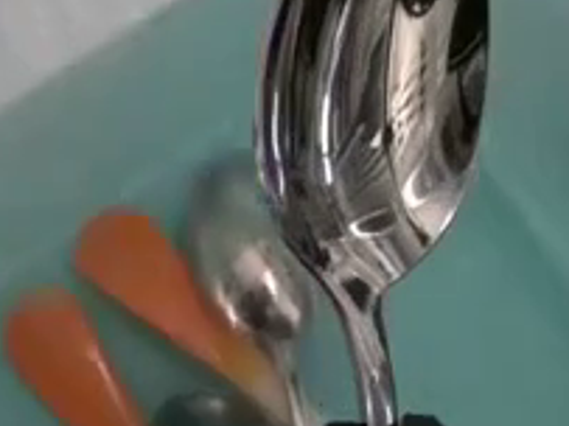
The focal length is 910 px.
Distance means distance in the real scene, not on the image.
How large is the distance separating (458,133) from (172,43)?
0.532 feet

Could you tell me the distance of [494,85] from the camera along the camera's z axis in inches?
10.84

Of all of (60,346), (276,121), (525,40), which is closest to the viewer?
(276,121)

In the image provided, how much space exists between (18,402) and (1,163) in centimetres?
6.5

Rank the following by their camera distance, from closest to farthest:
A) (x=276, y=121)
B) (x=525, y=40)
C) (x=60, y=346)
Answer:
(x=276, y=121)
(x=60, y=346)
(x=525, y=40)

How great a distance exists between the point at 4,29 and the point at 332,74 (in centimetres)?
17.2

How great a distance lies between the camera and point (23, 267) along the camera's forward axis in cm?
24.0

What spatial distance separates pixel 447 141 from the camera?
11.6 cm

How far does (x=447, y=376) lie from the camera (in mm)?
246

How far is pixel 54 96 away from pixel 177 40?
0.039 meters

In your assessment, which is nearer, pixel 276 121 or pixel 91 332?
pixel 276 121

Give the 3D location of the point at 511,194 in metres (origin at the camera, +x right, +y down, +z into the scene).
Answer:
(0.065, -0.005, 0.266)

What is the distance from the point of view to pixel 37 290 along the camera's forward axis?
238 mm

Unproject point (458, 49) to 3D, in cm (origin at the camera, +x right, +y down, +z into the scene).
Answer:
(2.2, -2.0, 11.8)

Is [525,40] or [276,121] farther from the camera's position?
[525,40]

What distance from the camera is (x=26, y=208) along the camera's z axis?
0.245 m

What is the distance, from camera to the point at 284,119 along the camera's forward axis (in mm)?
114

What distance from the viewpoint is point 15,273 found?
23.9 cm

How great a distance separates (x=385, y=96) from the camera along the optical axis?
11.4 centimetres

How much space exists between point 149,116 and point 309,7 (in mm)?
147

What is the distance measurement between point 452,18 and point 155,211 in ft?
0.474

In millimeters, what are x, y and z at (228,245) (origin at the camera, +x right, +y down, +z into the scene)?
(-15, 9, 240)
